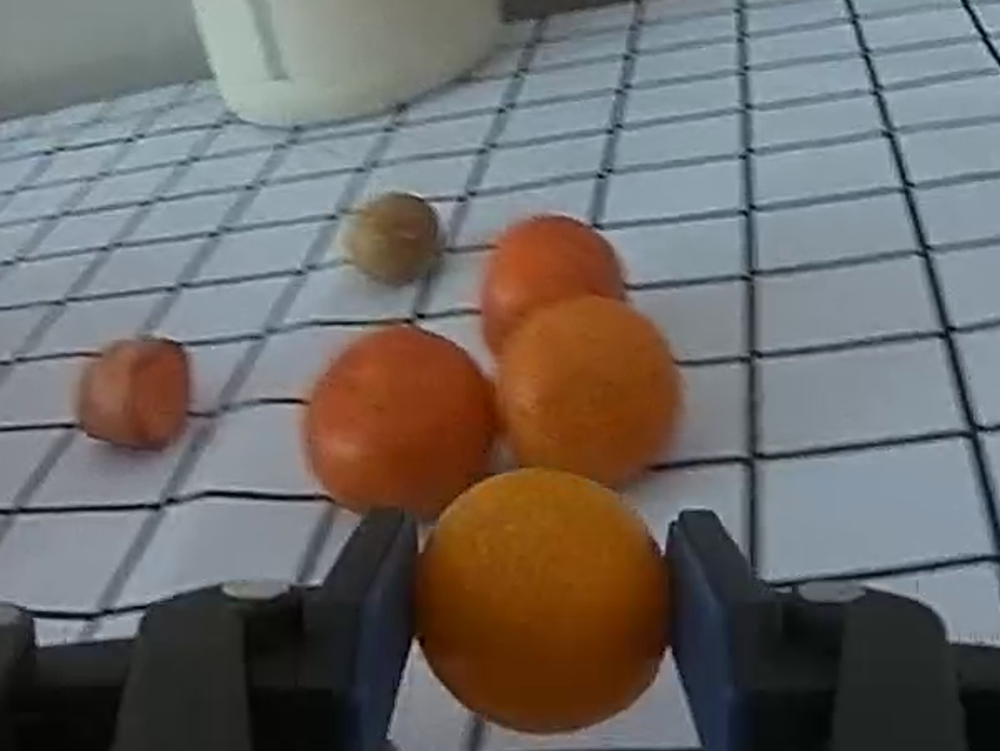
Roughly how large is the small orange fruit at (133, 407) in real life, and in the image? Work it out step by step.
Real size ≈ 2.8 cm
Edges: (133, 340), (133, 448)
Size in the image = 448 - 340 = 108 px
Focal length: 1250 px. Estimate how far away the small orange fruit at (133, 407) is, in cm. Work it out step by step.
Distance = focal length × real size / size in the image = 1250 × 2.8 / 108 = 32.4 cm
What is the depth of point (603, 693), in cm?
12.6
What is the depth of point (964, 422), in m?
0.249
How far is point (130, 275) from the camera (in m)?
0.417
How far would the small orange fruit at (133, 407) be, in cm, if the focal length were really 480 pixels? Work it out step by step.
Distance = focal length × real size / size in the image = 480 × 2.8 / 108 = 12.4 cm
